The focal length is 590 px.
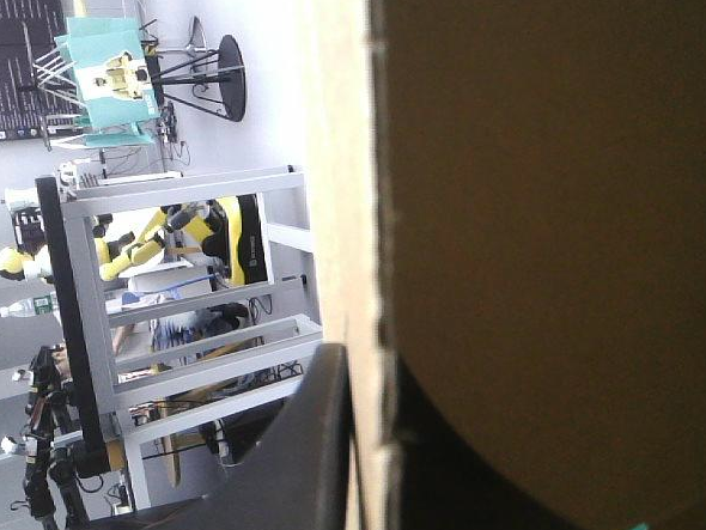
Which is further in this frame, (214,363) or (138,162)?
(138,162)

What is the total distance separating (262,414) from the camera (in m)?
2.132

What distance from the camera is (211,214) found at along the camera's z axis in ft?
11.630

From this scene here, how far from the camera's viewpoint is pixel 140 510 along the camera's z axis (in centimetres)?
177.8

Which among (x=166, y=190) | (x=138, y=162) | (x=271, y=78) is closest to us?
(x=166, y=190)

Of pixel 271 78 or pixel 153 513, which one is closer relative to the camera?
pixel 153 513

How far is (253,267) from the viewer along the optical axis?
336.6cm

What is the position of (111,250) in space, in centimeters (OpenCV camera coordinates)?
(-133.2, -8.2, 329.7)

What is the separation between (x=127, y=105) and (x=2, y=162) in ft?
7.033

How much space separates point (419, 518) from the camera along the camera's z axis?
64 millimetres

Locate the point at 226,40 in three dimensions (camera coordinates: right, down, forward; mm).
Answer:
(-747, -1335, 3457)

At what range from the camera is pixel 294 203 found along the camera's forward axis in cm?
290.9

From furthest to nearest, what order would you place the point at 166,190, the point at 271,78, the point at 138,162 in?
the point at 138,162
the point at 271,78
the point at 166,190

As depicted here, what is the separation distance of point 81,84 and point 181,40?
151.0 cm

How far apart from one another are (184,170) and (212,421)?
326.5 centimetres

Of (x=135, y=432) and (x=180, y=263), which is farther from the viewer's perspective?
(x=180, y=263)

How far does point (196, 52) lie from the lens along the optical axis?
3803 mm

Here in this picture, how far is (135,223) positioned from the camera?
3365 millimetres

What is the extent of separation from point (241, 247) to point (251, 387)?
1.280 metres

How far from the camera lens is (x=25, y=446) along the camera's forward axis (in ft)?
5.423

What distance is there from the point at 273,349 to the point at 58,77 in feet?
7.229

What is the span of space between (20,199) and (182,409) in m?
1.233

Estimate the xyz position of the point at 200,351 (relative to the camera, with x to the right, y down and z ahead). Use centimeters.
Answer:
(-68.9, 38.8, 271.3)
